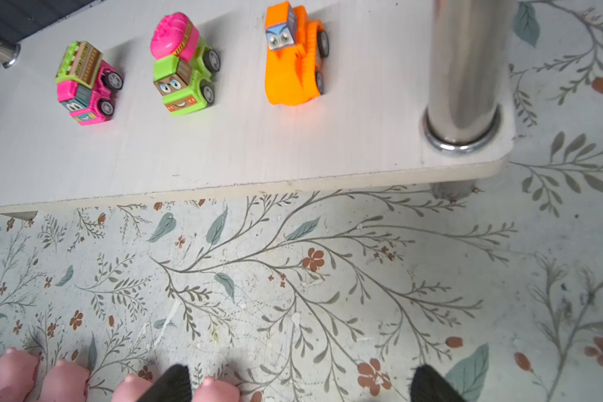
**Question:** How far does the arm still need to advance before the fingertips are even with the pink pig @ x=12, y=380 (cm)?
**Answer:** approximately 11.4 centimeters

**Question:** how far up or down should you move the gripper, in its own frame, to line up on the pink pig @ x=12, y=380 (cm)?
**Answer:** down: 15.8 centimeters

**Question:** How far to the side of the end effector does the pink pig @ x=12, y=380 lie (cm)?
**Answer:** left: 25.6 centimeters

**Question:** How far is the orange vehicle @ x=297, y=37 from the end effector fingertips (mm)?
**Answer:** approximately 141 millimeters

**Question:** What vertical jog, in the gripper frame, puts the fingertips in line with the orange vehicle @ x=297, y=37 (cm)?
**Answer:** up: 9.4 centimeters

